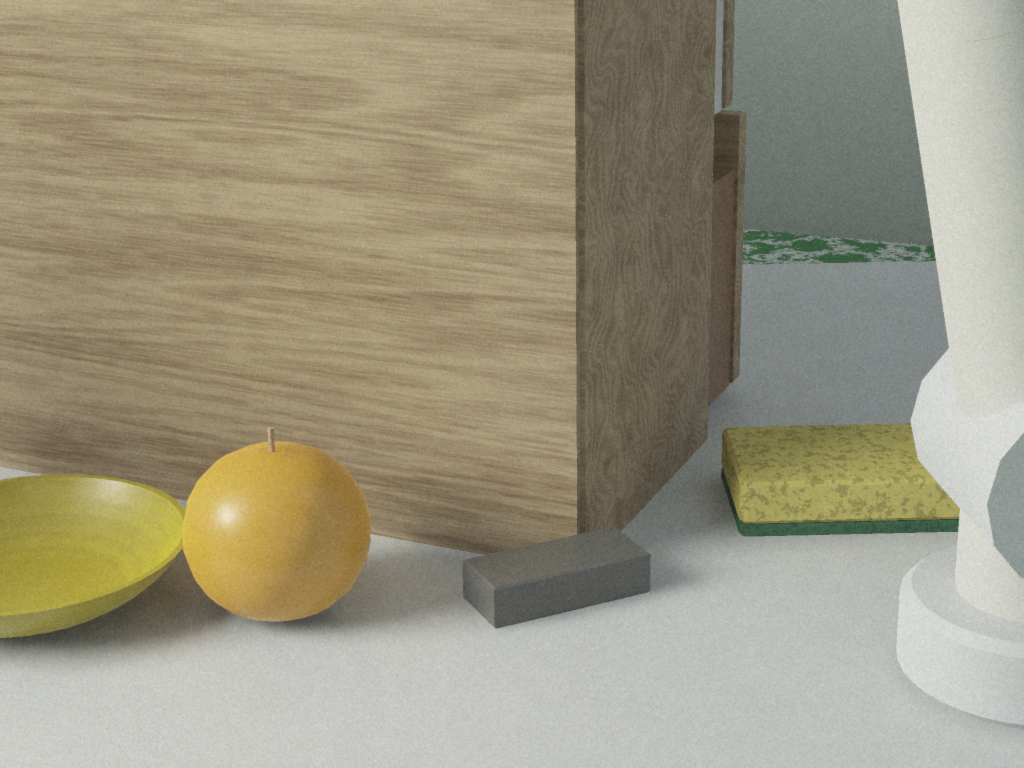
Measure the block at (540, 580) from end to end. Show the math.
Actual size ~ 8.1 cm
Endpoints: (463, 597), (650, 556)
Size in the image = sqrt((650 - 463)**2 + (597 - 556)**2) = 191 px
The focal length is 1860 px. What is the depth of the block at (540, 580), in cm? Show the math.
Depth = focal length * actual size / size in the image = 1860 * 8.1 / 191 = 78.9 cm
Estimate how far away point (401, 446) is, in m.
0.831
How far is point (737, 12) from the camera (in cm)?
379.6
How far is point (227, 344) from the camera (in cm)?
85.3
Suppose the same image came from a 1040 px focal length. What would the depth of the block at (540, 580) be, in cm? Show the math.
Depth = focal length * actual size / size in the image = 1040 * 8.1 / 191 = 44.1 cm
